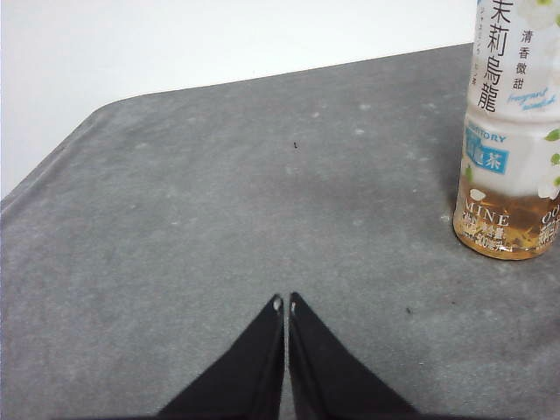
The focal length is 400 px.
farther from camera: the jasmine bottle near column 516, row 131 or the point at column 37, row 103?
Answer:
point at column 37, row 103
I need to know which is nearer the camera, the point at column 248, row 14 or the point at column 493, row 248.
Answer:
point at column 493, row 248
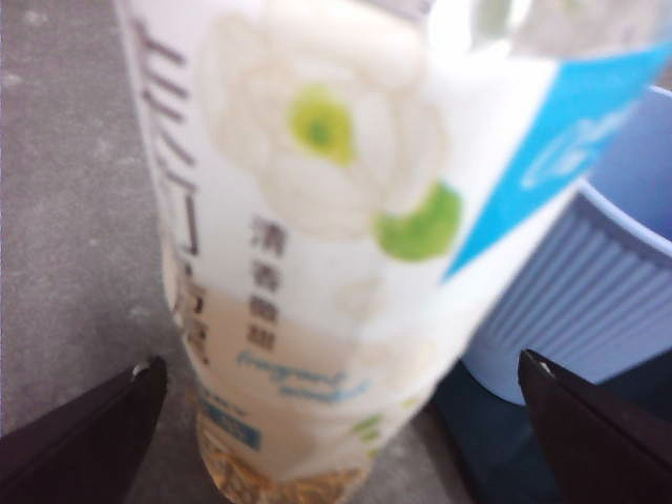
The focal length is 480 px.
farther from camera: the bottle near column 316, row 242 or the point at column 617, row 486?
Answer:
point at column 617, row 486
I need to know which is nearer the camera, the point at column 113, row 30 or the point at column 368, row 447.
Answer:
point at column 368, row 447
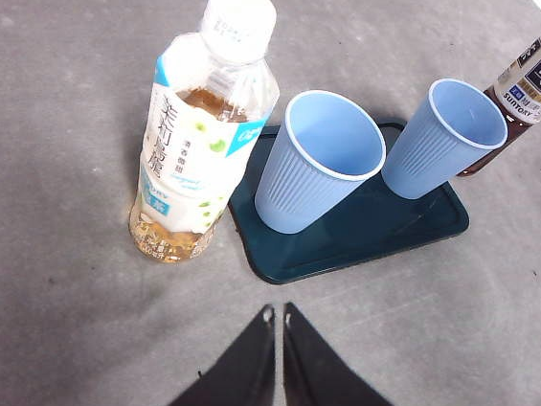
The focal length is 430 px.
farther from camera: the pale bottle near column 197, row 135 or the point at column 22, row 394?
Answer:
point at column 22, row 394
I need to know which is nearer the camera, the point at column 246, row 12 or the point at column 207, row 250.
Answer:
point at column 246, row 12
